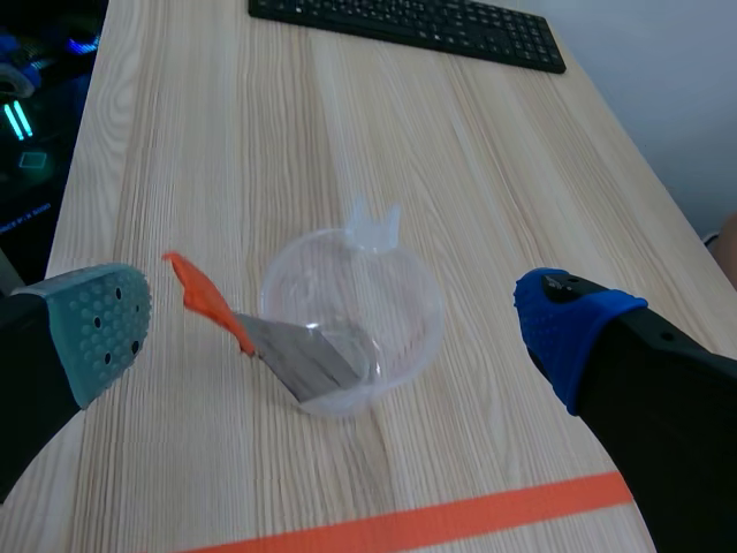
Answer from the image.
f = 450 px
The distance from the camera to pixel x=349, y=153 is 41.6 centimetres.
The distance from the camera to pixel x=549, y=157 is 49.7 centimetres.
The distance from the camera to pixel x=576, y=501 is 29.0 centimetres.
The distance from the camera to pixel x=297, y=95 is 44.4 centimetres.
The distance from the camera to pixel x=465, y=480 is 28.0 centimetres.
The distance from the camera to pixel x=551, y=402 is 32.7 centimetres.
